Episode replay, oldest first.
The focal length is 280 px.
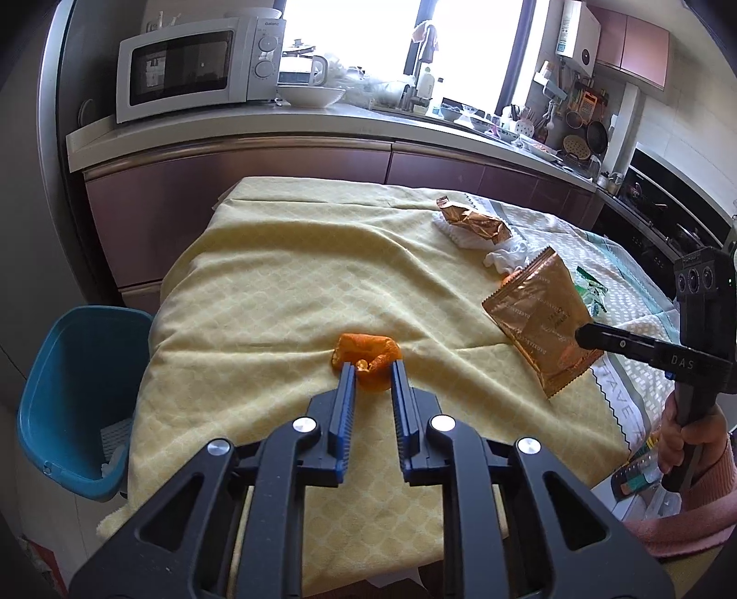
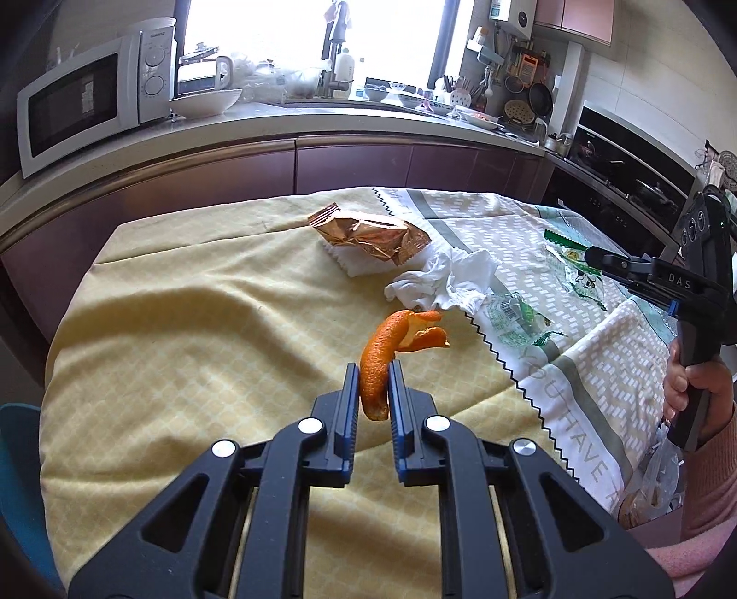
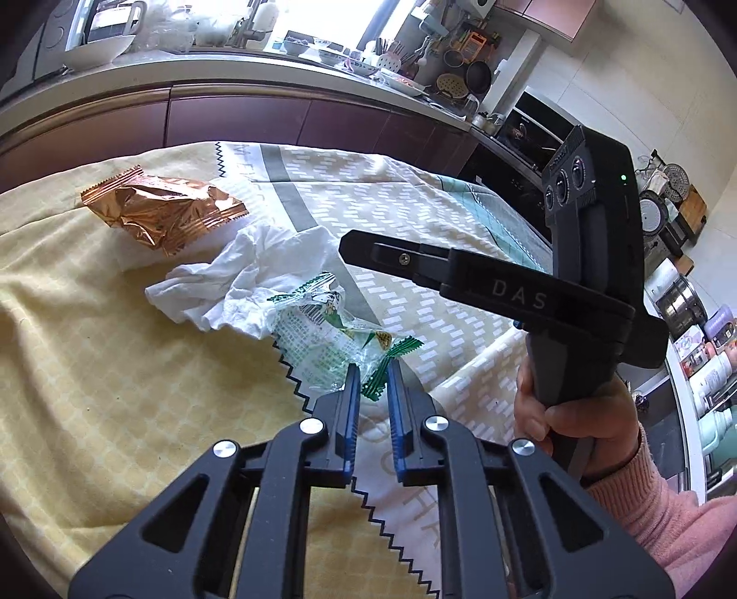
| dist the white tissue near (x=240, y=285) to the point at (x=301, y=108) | 0.595 meters. |
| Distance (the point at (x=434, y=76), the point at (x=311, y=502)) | 2.014 meters. |
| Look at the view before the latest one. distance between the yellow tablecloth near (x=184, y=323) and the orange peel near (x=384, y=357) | 0.150 meters. |
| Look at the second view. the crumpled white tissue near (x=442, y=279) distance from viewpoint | 0.232 meters. |
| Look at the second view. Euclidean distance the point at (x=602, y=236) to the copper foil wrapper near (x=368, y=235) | 0.623 meters. |
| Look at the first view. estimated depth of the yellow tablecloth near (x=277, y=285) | 0.217 meters. |
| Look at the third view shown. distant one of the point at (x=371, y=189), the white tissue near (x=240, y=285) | The point at (x=371, y=189). |
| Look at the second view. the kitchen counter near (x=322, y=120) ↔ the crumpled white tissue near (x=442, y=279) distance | 0.469 meters. |
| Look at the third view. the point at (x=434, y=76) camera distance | 1.365 meters. |
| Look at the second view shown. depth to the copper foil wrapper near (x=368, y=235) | 0.234 meters. |
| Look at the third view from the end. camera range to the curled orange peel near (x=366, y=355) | 0.145 meters. |
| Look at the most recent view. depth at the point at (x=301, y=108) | 0.537 meters. |
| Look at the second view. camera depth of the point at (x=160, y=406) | 0.129 meters. |
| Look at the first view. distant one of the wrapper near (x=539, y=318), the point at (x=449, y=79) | The point at (x=449, y=79). |
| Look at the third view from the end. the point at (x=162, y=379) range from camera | 0.133 meters. |
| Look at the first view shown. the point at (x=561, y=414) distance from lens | 0.171 meters. |
